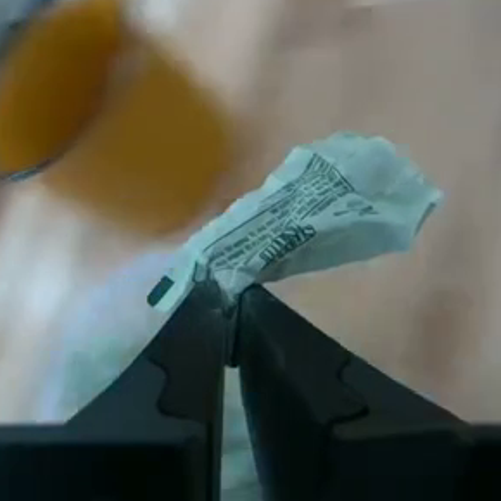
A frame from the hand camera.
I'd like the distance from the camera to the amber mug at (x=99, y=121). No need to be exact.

The depth is 0.23 m.

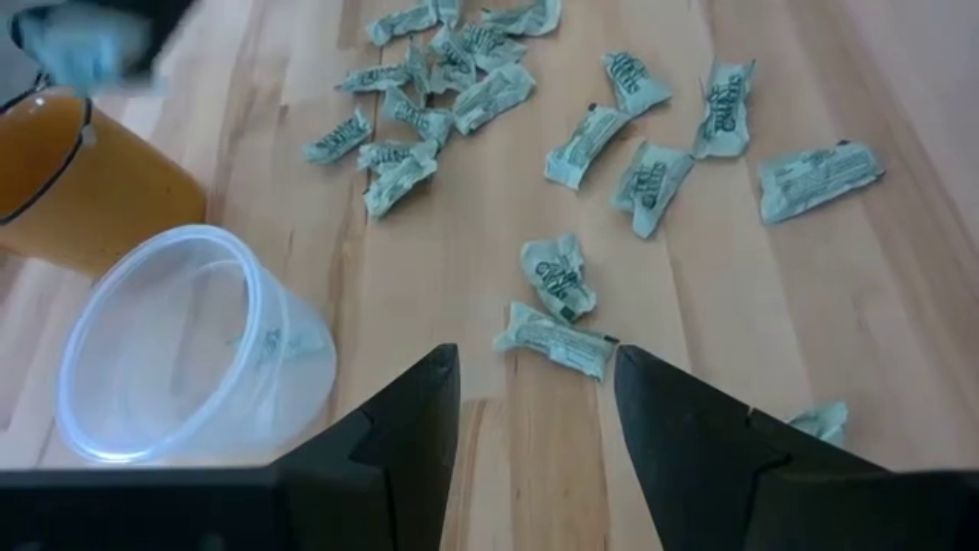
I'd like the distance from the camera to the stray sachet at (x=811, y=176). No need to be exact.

The depth is 0.24 m.

